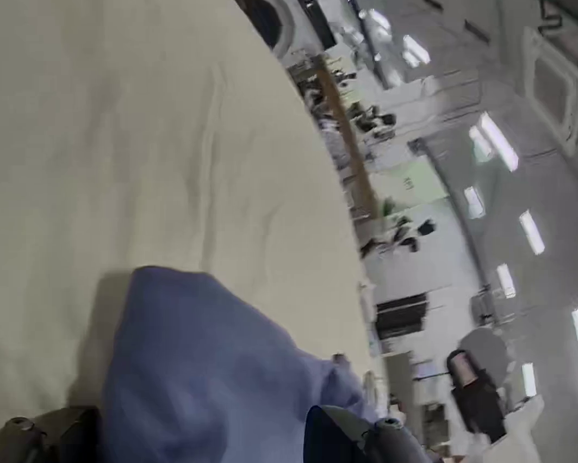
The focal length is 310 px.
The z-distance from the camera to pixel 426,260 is 489.6 centimetres.
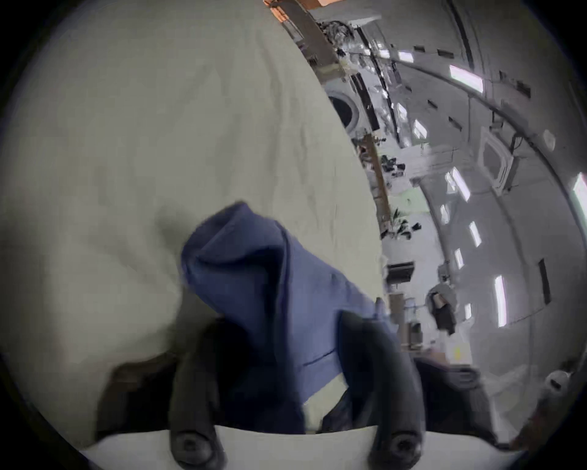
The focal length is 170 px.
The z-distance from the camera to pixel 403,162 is 554.6 centimetres.
